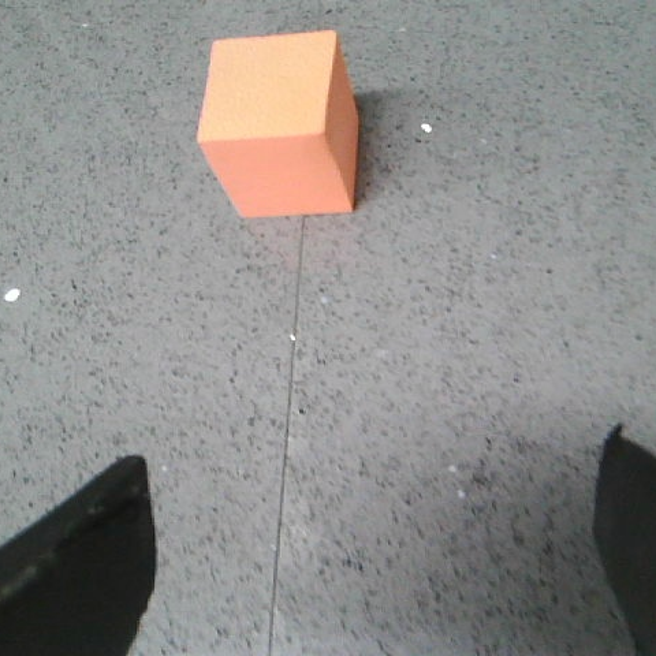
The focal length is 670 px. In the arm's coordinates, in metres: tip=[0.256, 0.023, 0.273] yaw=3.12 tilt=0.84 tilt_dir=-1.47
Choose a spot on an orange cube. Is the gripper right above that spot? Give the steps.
Orange cube: pixel (276, 137)
Going straight down, the gripper lands at: (438, 585)
Gap right in the picture ≈ -0.055 m
Gap up in the picture ≈ 0.176 m
Picture right, in the arm's axes = (cos(yaw), sin(yaw)) = (cos(3.12), sin(3.12)) = (-1.000, 0.022)
Picture up, in the arm's axes = (-sin(yaw), cos(yaw)) = (-0.022, -1.000)
Move = gap right × picture right + gap up × picture up = -0.055 × (-1.000, 0.022) + 0.176 × (-0.022, -1.000) = (0.051, -0.177) m
Target = tip + move = (0.256, 0.023) + (0.051, -0.177) = (0.307, -0.154) m
Length of the move = √(0.051² + (-0.177)²) = 0.184 m
Lined up (within 0.02 m)? 0.184 ≥ 0.02, so no
